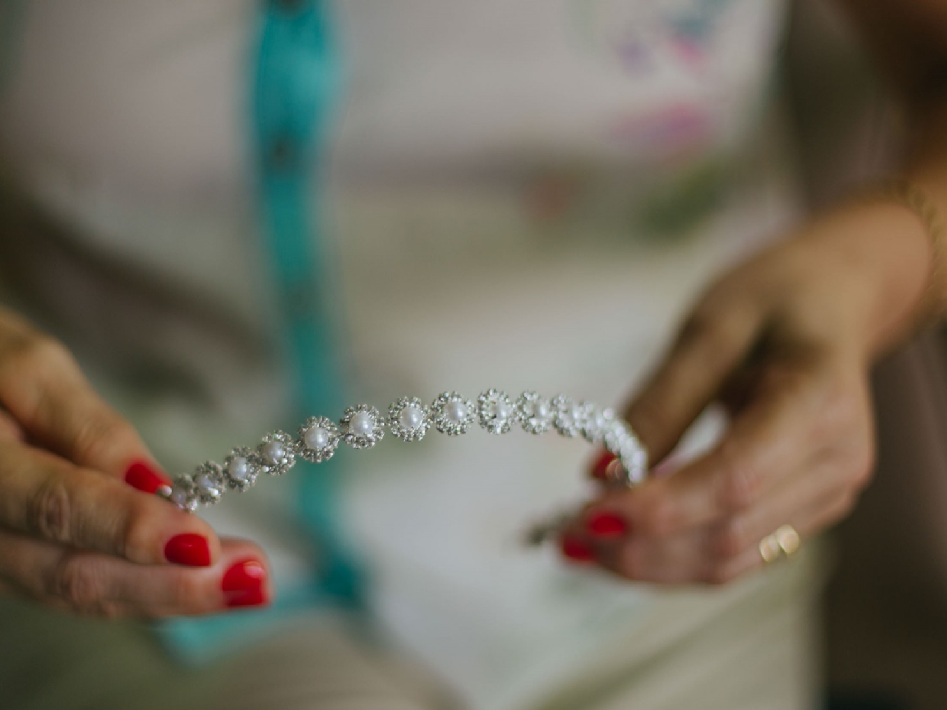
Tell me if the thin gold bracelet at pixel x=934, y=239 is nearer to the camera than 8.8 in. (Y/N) N
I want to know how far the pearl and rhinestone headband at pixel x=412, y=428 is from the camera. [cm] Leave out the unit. 31.2
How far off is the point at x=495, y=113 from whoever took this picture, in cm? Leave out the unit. 39.8
